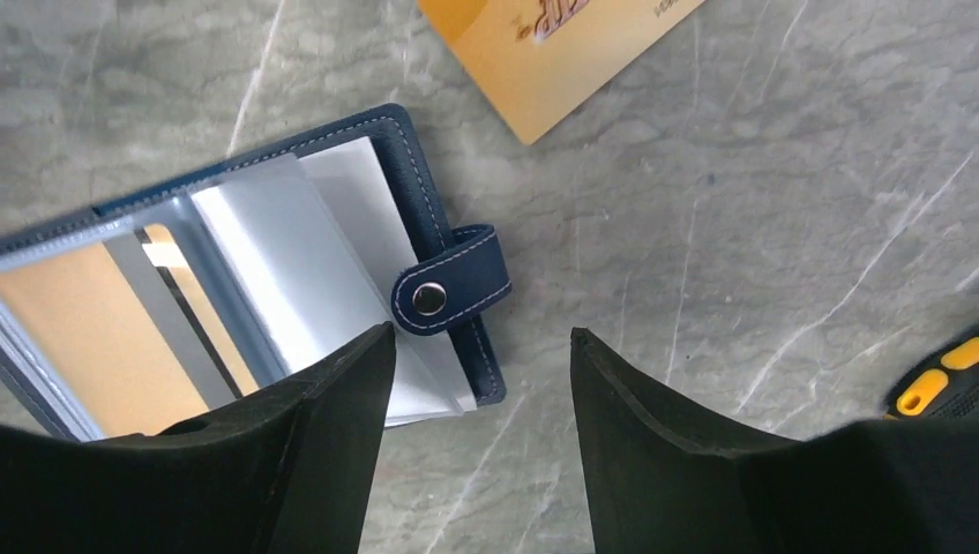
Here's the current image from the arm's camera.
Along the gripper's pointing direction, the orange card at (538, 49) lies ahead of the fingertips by 0.068 meters.
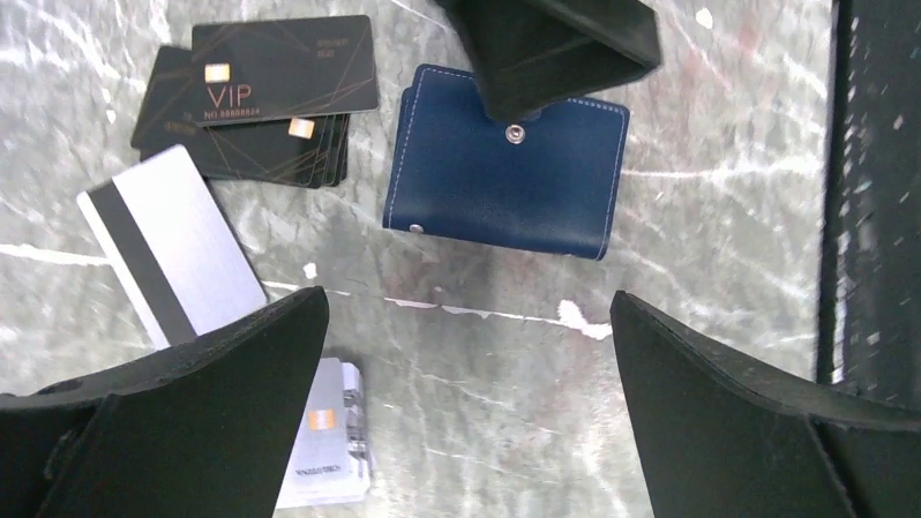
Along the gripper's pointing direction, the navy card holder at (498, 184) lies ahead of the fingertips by 0.086 meters.
